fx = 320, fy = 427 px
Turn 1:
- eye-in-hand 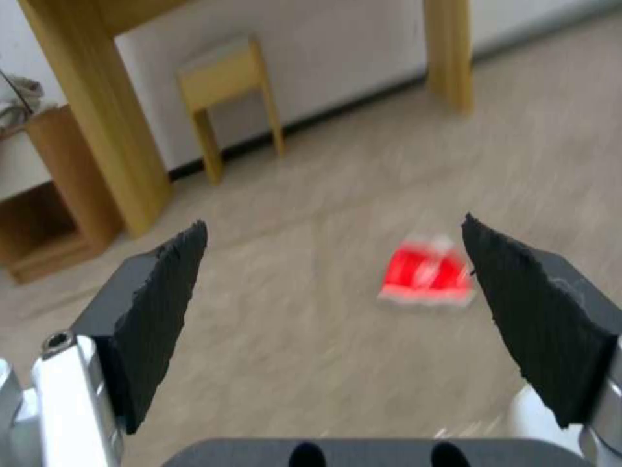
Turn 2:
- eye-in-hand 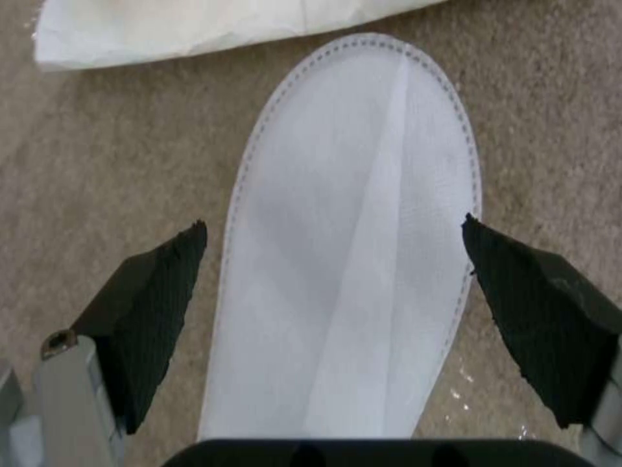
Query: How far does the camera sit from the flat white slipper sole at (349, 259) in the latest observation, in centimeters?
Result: 13.6 cm
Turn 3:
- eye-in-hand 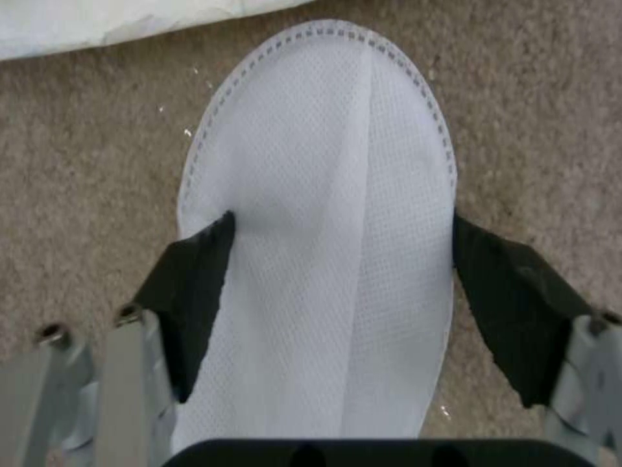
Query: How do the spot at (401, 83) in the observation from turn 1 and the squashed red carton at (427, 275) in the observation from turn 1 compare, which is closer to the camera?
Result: the squashed red carton at (427, 275) in the observation from turn 1
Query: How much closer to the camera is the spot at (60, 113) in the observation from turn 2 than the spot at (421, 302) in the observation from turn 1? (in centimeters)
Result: 43.8 cm
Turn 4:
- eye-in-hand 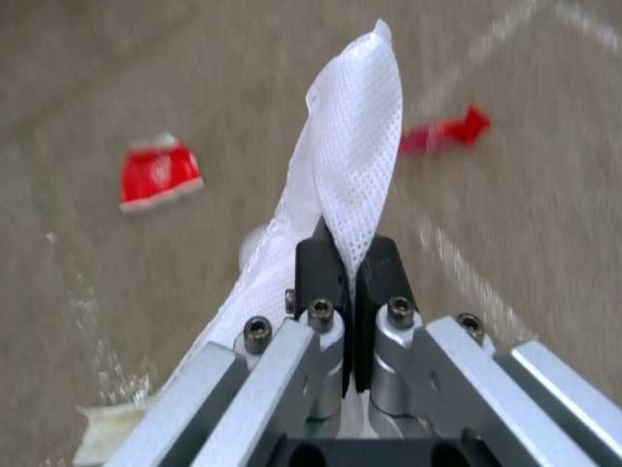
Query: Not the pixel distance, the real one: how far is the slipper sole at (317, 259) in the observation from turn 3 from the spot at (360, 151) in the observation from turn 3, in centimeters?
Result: 3.7 cm
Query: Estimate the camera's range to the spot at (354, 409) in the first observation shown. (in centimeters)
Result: 50.5 cm
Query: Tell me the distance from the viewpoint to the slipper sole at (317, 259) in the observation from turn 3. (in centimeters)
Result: 12.9 cm
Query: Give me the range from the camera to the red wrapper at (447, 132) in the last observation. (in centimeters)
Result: 67.5 cm
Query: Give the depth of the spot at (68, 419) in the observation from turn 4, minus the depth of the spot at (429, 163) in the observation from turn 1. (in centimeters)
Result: -44.8 cm
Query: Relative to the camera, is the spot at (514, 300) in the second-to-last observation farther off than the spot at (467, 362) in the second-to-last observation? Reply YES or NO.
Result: NO
